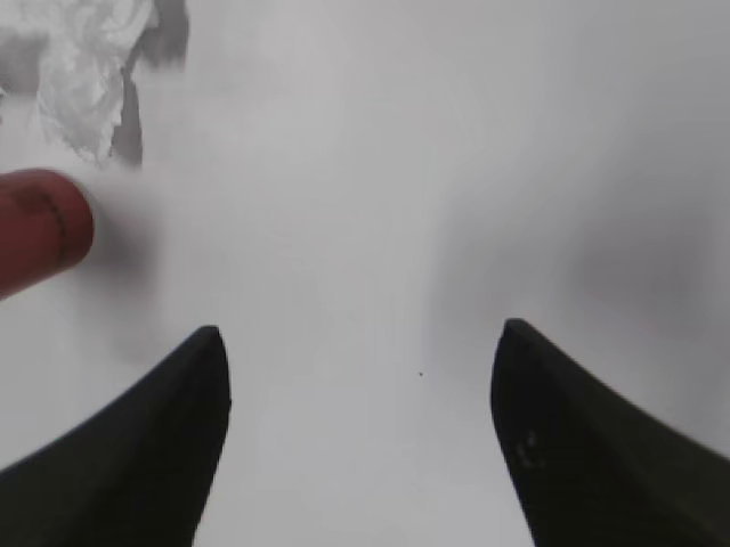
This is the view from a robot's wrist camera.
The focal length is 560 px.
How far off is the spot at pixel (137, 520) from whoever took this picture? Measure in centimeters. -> ~7.6 cm
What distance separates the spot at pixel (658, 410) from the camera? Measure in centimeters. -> ~28.5 cm
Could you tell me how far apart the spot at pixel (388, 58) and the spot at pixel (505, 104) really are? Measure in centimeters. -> ~5.7 cm
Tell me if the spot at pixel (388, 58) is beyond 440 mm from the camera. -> nope
